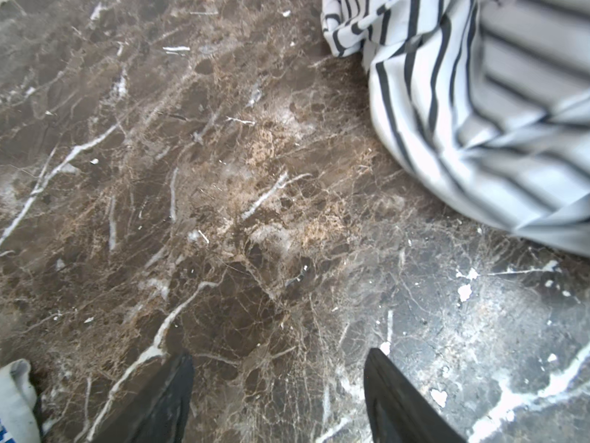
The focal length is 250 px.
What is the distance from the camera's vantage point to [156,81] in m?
0.21

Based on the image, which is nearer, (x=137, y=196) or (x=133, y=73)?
(x=137, y=196)

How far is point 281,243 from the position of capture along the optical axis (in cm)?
18.1

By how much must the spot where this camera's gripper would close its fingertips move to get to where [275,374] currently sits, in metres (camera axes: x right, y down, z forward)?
(-0.007, 0.045, 0.070)

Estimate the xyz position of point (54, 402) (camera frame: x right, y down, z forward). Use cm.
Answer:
(-17.3, 12.1, 16.5)

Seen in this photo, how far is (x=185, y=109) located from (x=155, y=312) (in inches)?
6.11

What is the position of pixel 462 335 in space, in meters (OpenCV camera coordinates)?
(0.106, 0.068, 0.166)

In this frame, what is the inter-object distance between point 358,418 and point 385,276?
0.09 m

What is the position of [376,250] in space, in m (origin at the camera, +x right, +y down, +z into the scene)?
(0.056, 0.019, 0.178)

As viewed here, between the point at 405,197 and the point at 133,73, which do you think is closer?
the point at 405,197

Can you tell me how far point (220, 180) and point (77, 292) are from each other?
0.14 m

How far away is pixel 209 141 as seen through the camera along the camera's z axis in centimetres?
19.9

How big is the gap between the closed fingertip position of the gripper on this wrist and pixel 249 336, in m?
0.08

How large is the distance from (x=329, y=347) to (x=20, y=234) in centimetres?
26.1

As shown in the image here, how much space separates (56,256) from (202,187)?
0.13m

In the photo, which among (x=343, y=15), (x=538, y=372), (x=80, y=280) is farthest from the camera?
(x=343, y=15)

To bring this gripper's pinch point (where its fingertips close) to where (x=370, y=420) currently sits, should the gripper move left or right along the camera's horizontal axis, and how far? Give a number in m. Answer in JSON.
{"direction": "right", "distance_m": 0.033}

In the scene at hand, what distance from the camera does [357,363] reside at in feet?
0.54

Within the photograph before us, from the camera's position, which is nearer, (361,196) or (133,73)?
(361,196)

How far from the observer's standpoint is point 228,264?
0.590 feet

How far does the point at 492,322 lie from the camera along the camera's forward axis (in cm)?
16.7

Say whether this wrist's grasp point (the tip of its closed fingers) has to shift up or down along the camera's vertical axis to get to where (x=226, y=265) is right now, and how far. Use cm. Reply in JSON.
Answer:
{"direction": "up", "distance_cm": 2.0}

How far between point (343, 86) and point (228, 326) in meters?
0.19

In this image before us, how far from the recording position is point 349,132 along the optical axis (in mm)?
196

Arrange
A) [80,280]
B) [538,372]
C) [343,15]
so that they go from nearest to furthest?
[538,372] < [80,280] < [343,15]

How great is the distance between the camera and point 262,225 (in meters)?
0.18

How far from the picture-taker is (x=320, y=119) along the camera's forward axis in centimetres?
19.9
